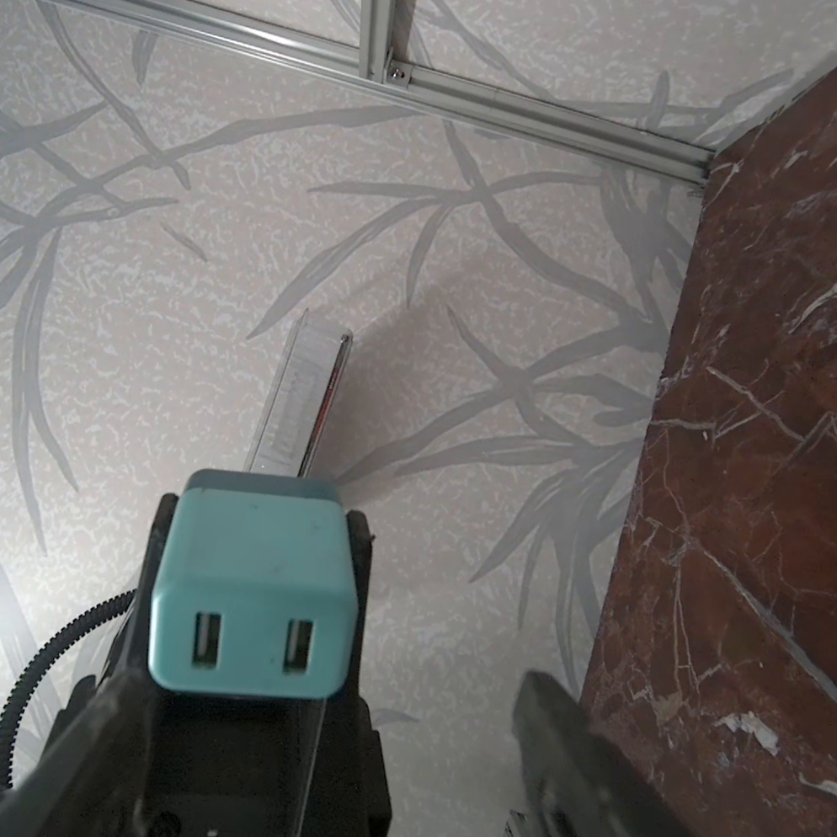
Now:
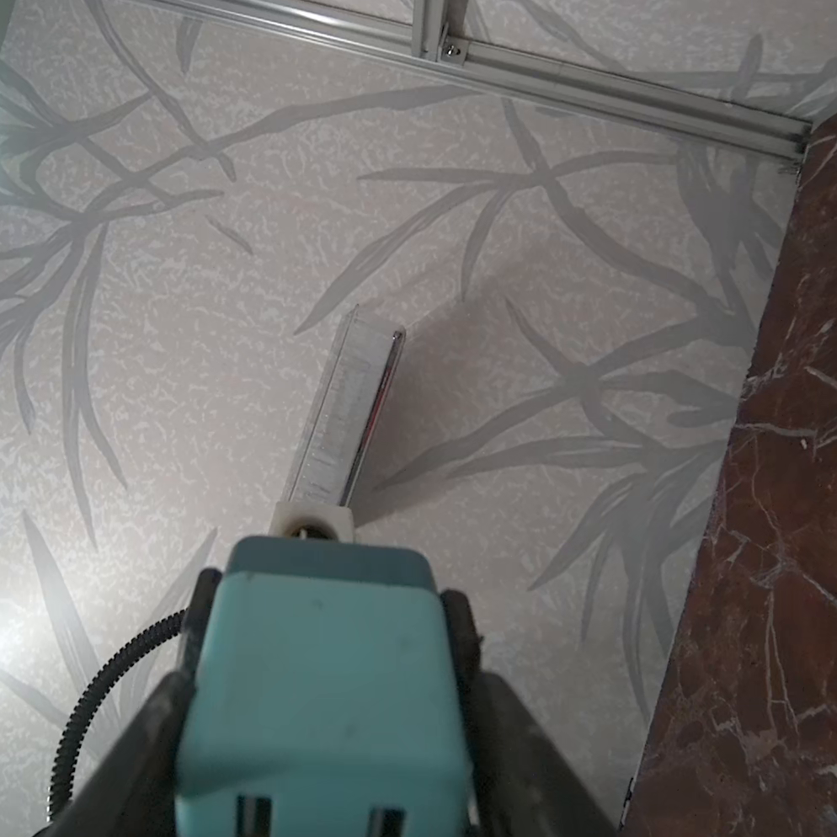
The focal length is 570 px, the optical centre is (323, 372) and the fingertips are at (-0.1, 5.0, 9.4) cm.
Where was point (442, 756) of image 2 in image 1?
[339, 586]
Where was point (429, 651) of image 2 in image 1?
[333, 532]
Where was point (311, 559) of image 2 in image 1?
[247, 479]
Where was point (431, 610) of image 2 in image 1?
[336, 511]
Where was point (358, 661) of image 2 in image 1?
[280, 543]
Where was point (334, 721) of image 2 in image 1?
[266, 564]
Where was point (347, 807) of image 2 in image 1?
[273, 621]
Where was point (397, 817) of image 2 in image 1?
[307, 629]
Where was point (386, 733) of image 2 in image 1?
[302, 572]
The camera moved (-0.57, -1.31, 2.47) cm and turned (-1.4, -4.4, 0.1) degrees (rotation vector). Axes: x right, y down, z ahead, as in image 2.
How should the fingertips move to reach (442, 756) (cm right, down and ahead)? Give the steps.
Match in image 1: (339, 586)
Lens distortion: small
Without the rotation = (339, 586) rotated by (1.4, 4.4, -0.1) degrees = (383, 571)
Disparity in y = 571 - 756 = -185 px
Pixels from centre = 571 - 372 = 199 px
Depth = (focal length * move down - pixels from centre * move ahead) / disparity = (570 * (-1.31) - 199 * 2.47) / (-185) = (-746.7 - 491.53) / (-185) = -1238.23 / (-185) = 6.7 cm
Right of the camera ~ 1.4 cm
Down from the camera ~ 4.2 cm
From the fingertips = (right, down, depth) - fingertips = (1.4, 4.2, 6.7) - (-0.1, 5.0, 9.4) = (1.5, -0.8, -2.7) cm
Between the fingers? no
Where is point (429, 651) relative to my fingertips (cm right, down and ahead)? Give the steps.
Match in image 1: (333, 532)
Lens distortion: small
Without the rotation = (333, 532) rotated by (1.4, 4.4, -0.1) degrees = (377, 518)
Disparity in y = 518 - 651 = -133 px
Pixels from centre = 518 - 372 = 146 px
Depth = (focal length * move down - pixels from centre * move ahead) / disparity = (570 * (-1.31) - 146 * 2.47) / (-133) = (-746.7 - 360.62) / (-133) = -1107.32 / (-133) = 8.3 cm
Right of the camera ~ 1.6 cm
Down from the camera ~ 3.8 cm
From the fingertips = (right, down, depth) - fingertips = (1.6, 3.8, 8.3) - (-0.1, 5.0, 9.4) = (1.7, -1.2, -1.1) cm
Between the fingers? maybe
